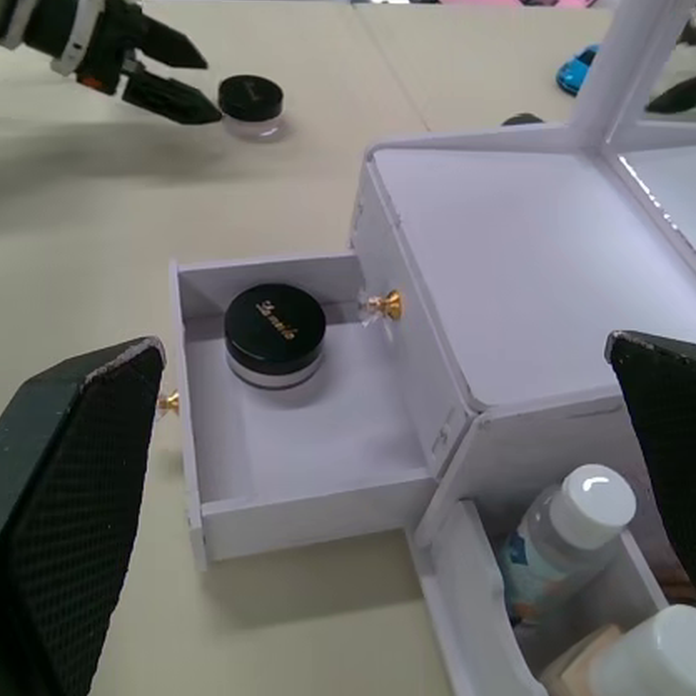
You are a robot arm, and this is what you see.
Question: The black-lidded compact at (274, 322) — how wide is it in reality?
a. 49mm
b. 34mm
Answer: a. 49mm

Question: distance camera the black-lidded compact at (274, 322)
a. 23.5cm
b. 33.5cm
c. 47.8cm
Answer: b. 33.5cm

